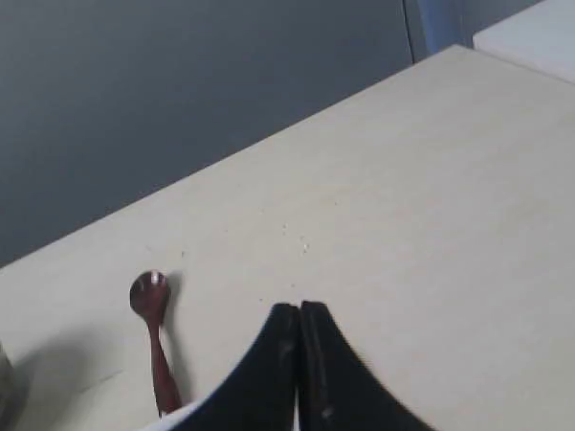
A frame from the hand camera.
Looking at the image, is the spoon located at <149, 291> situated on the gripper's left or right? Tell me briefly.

Should be left.

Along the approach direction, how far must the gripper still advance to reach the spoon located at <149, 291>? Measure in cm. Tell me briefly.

31.0 cm more.

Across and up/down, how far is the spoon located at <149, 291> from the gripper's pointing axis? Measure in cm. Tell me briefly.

Go 14.7 cm to the left and 16.6 cm down.

